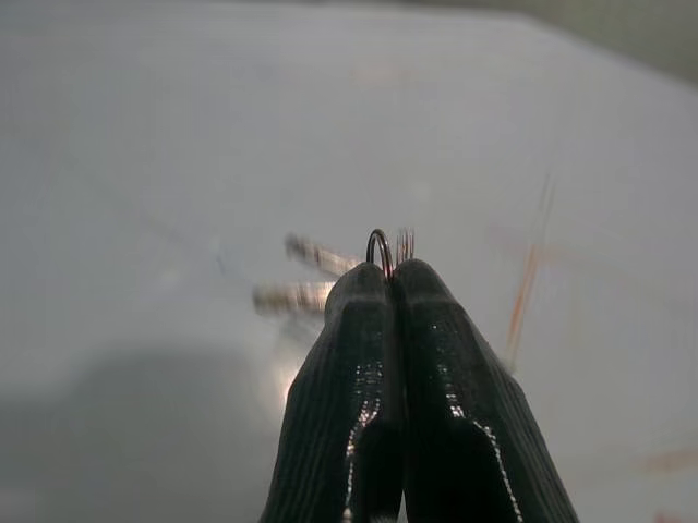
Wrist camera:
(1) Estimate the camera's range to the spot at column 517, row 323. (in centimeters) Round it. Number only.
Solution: 15
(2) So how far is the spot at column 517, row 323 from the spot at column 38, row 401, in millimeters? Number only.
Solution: 140
